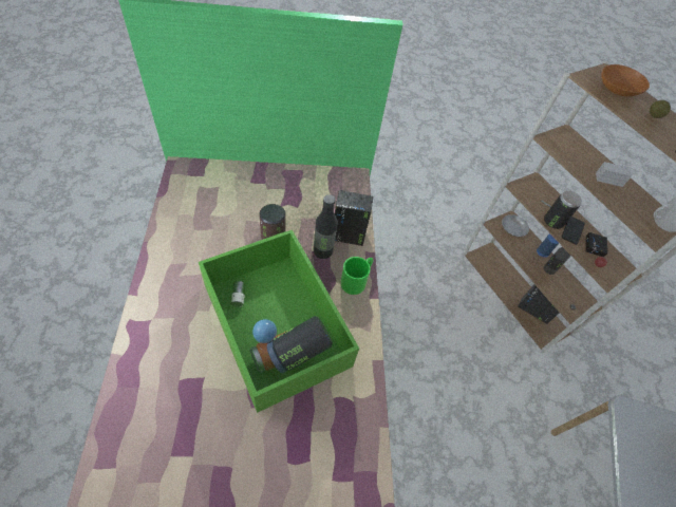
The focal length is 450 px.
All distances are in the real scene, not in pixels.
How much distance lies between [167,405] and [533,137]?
1.615m

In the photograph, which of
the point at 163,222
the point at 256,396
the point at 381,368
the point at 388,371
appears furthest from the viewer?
the point at 388,371

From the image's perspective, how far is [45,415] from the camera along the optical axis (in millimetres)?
1805

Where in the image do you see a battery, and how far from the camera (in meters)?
[238, 294], 1.188 meters

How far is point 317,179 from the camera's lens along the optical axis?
1504 millimetres

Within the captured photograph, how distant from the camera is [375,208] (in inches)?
102.64

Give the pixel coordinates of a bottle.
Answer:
(325, 229)

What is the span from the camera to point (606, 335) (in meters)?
2.270

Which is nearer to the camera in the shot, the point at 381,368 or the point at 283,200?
the point at 381,368

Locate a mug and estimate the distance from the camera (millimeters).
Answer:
(355, 270), 1287 millimeters

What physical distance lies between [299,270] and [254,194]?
33.5cm

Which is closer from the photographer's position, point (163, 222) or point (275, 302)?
point (275, 302)

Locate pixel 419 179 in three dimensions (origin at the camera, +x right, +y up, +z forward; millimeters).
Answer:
(508, 462, 2781)

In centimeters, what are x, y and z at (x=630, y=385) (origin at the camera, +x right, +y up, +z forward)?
(138.6, -62.4, 212.7)

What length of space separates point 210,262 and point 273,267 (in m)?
0.197

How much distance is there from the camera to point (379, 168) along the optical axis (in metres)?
2.801

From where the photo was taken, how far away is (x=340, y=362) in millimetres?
1061

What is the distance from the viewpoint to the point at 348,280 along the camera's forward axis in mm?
1212

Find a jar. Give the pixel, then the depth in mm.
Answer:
(299,344), 994 mm

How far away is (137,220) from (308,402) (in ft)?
5.712

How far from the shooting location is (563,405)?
2039 millimetres
